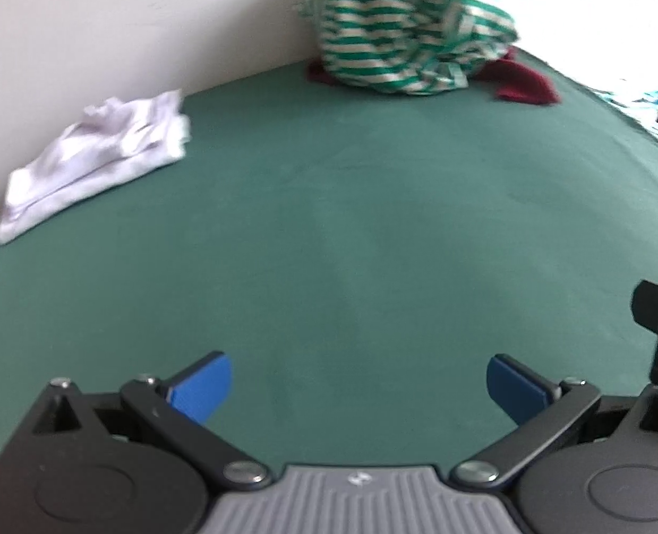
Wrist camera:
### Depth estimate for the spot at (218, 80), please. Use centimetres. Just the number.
51.7

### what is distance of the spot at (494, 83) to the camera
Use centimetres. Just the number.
41.7

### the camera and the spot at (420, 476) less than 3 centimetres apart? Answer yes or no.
no

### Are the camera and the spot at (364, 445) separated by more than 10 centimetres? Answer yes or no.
yes

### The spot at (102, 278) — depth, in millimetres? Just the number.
312

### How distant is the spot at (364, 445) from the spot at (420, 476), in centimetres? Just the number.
13.9

